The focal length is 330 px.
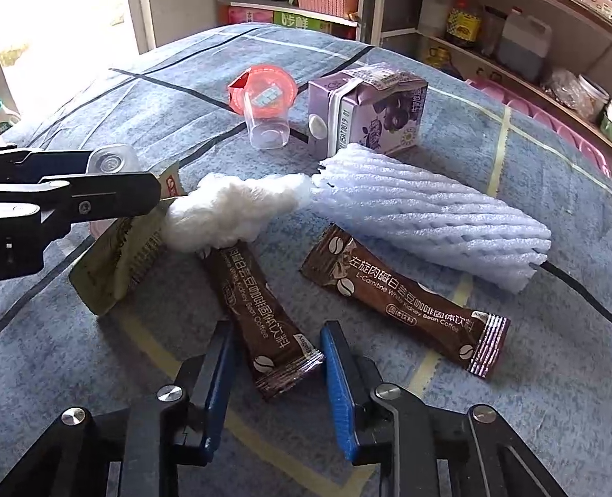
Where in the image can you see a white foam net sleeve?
[430, 218]

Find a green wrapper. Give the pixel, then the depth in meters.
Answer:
[124, 255], 0.124 meters

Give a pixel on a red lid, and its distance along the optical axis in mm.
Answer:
[279,79], 193 mm

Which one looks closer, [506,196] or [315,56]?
[506,196]

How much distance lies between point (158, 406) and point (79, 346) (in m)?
0.076

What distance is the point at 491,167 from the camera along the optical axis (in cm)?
20.7

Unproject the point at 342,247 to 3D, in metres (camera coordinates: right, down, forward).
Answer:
(0.016, 0.000, 0.144)

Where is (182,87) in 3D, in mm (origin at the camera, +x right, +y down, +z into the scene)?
(-109, -147, 253)

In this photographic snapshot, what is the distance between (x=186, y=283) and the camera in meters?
0.138

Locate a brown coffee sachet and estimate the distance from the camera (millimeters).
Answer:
(261,319), 121 millimeters

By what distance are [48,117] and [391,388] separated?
0.355 m

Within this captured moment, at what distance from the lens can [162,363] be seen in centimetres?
11.4

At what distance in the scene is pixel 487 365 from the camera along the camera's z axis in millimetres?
113

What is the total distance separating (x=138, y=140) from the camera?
0.200m

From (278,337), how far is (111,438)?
70mm

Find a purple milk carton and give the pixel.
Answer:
[362,113]

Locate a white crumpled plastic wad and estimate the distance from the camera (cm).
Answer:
(224, 213), 12.7 cm

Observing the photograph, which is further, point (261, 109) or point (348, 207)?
point (261, 109)

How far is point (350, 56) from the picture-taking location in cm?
30.9

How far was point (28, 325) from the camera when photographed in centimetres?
11.3

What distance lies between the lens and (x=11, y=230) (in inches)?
2.26

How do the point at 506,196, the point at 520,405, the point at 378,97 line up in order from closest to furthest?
the point at 520,405 → the point at 378,97 → the point at 506,196

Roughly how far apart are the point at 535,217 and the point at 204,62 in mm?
338
